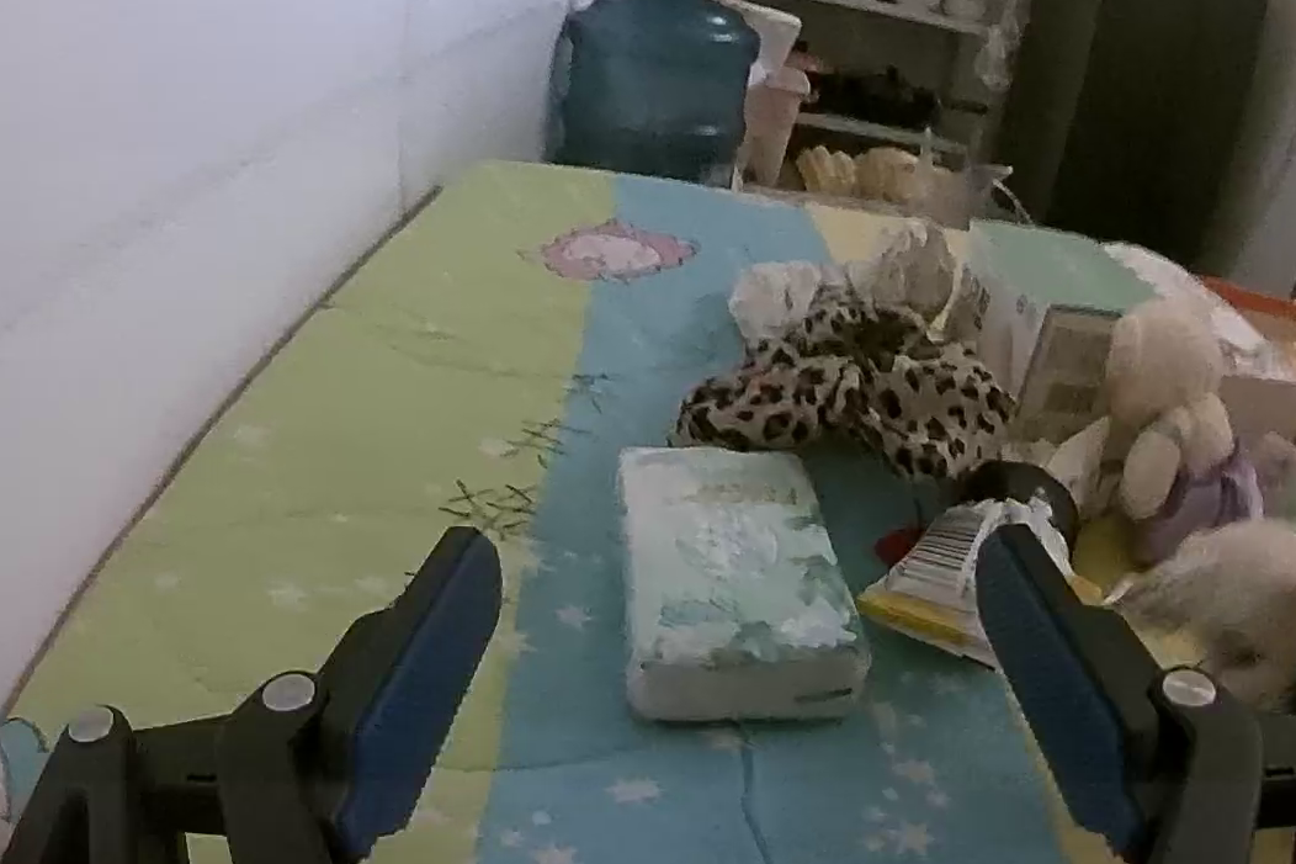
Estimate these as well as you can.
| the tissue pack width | 2.0 inches. |
